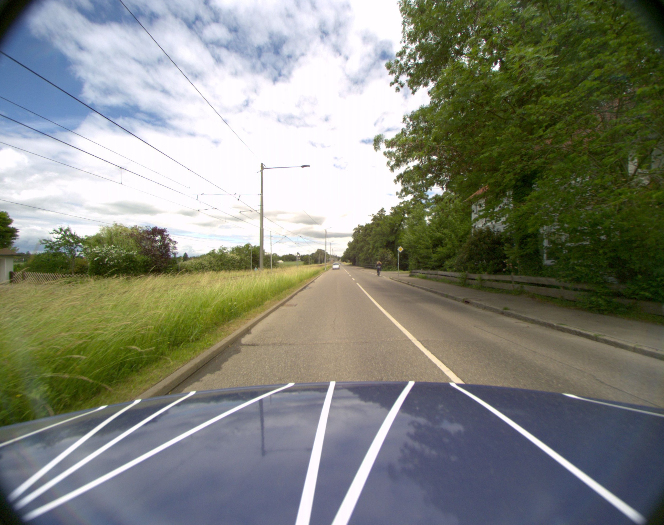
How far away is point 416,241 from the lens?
2395cm

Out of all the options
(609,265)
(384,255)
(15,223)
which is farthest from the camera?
(384,255)

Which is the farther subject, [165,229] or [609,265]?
[165,229]

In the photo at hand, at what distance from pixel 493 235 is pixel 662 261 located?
974 cm

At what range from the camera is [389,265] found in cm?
4260

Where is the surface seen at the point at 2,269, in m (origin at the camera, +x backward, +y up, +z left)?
(-20.18, -0.39, 28.61)

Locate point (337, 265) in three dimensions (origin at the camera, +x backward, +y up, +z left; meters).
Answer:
(-56.54, -0.21, -0.97)

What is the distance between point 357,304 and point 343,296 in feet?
7.49

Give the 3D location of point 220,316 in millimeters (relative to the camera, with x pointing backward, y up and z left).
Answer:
(-5890, -1305, 2857)

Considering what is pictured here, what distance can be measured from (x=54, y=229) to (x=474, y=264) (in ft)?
120

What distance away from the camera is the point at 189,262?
116 ft

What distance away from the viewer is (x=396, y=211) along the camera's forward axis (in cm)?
4993

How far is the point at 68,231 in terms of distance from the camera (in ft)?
75.8

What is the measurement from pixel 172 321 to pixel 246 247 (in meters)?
56.8

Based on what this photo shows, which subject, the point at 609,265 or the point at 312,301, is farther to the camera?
the point at 312,301

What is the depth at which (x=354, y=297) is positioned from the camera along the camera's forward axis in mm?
10755

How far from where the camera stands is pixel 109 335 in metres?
2.68

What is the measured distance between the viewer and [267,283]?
9.77 m

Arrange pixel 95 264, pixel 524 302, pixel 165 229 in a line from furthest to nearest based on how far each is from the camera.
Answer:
pixel 165 229 > pixel 95 264 > pixel 524 302

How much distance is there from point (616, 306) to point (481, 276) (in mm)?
6039

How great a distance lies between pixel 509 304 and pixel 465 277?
5.78 meters

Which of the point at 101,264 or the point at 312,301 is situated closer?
the point at 312,301

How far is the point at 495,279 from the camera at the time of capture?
1105 centimetres
